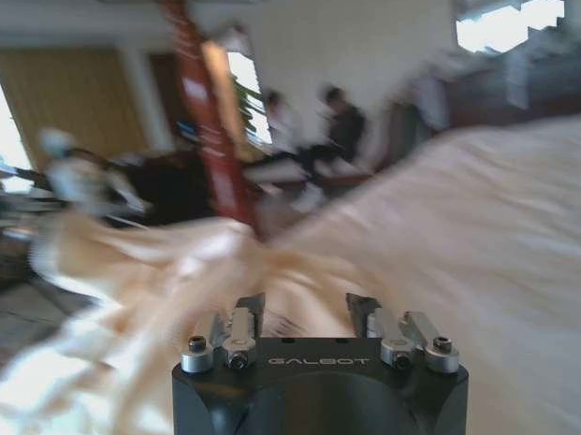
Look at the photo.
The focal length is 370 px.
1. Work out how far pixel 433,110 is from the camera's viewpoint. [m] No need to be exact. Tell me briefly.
2.9 metres.
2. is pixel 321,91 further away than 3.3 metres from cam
yes
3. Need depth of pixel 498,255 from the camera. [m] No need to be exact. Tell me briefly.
Looks like 0.5 metres.
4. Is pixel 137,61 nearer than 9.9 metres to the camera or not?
yes
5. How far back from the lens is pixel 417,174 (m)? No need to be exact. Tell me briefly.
Around 1.0 metres.
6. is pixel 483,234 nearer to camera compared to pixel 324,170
yes
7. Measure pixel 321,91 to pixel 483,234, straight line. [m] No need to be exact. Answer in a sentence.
It's about 3.8 metres.
